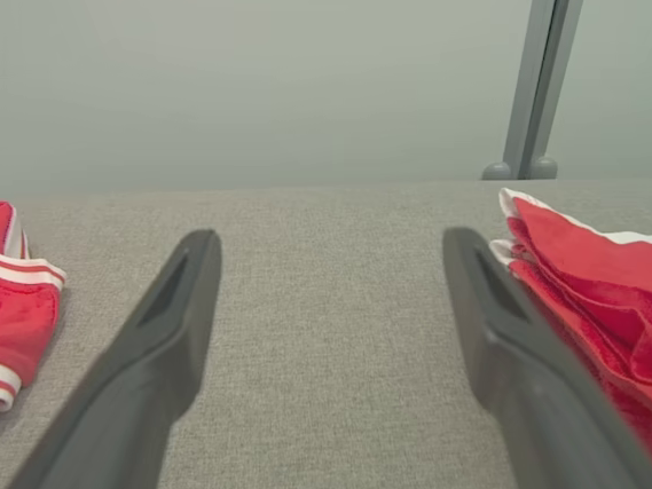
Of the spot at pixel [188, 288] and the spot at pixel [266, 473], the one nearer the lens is the spot at pixel [188, 288].
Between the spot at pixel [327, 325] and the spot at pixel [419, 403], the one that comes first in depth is the spot at pixel [419, 403].
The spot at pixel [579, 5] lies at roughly 67.1 cm from the camera.
